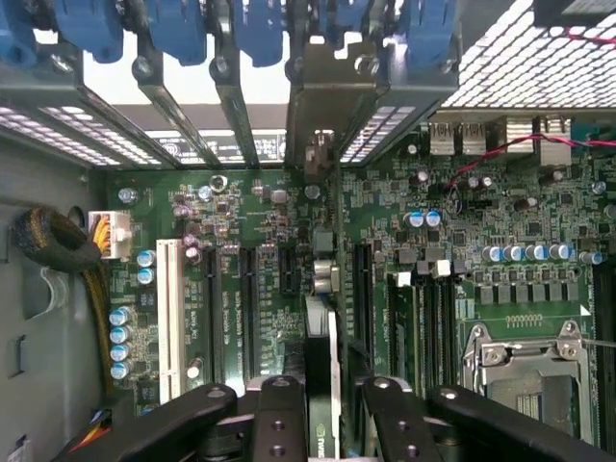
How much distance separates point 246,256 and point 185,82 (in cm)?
11.6

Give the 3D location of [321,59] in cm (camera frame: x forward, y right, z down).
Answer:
(10.3, 0.4, -4.8)

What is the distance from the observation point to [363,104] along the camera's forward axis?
0.390ft

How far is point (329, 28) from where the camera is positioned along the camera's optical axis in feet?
0.324

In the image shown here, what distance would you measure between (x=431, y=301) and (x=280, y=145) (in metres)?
0.121

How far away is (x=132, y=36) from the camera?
0.097m

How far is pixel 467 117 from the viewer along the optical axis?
0.192 meters

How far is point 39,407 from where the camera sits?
0.508 feet

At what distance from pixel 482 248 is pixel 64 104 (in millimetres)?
210

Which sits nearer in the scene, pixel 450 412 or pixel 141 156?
pixel 450 412

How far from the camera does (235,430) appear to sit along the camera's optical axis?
0.308 feet

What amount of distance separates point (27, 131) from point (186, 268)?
3.77 inches

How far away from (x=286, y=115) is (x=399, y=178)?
10.4 cm

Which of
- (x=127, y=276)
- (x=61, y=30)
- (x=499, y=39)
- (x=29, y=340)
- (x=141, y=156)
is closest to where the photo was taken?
(x=61, y=30)

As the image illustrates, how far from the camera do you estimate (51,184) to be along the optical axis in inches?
6.54

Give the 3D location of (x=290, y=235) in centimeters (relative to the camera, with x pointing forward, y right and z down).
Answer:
(21.1, -0.9, 0.0)

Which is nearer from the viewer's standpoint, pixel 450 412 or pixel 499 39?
pixel 450 412

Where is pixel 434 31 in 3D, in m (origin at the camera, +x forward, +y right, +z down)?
(0.092, 0.031, -0.050)

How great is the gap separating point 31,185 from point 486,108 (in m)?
0.207

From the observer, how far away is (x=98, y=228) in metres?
0.176

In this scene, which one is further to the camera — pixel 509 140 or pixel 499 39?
pixel 509 140

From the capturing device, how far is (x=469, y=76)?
0.484 ft

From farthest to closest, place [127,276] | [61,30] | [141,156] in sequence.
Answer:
[127,276]
[141,156]
[61,30]
